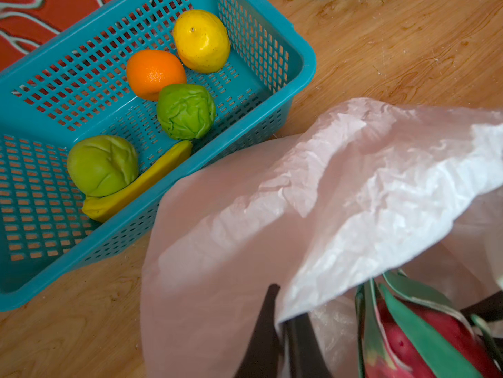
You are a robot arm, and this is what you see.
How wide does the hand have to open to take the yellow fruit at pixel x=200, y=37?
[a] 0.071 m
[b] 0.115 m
a

